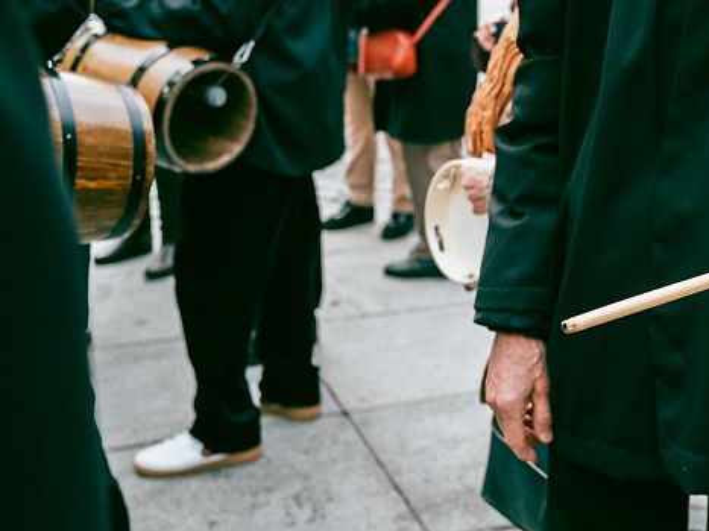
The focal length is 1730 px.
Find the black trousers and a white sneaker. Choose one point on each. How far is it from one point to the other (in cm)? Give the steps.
Black trousers: at (246, 287), depth ~ 340.8 cm
White sneaker: at (185, 457), depth ~ 352.3 cm
Offset across the image ~ 37.3 cm
Depth offset = 352.3 - 340.8 = 11.5 cm
Total distance = sqrt(offset across the image**2 + depth offset**2) = sqrt(37.3**2 + 11.5**2) = 39.0 cm
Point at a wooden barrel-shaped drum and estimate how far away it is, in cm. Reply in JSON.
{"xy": [175, 94], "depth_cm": 310.7}
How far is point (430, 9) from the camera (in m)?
4.613
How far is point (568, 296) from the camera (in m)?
2.185
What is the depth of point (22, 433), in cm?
155.0
